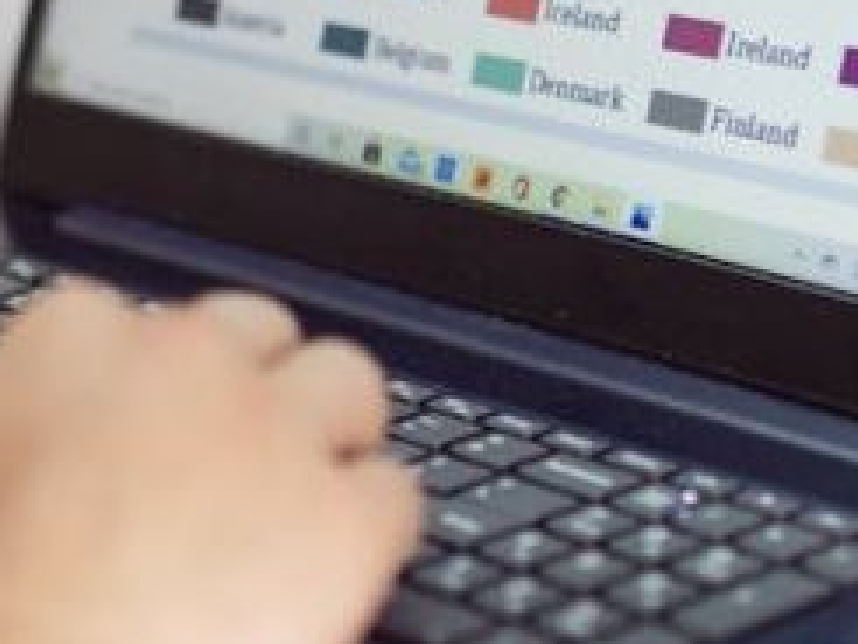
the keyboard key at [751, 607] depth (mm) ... 815
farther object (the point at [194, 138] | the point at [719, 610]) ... point at [194, 138]
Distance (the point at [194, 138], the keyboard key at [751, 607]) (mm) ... 291
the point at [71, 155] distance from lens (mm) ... 1106
